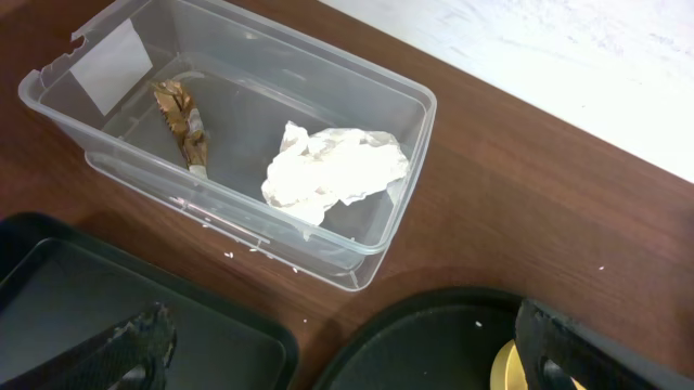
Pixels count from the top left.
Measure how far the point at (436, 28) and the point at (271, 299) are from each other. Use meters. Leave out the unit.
0.424
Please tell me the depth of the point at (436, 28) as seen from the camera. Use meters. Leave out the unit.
0.499
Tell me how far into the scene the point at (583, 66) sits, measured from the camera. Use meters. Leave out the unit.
0.451
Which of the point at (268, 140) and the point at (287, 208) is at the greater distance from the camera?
point at (268, 140)
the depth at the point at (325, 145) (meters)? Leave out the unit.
0.368
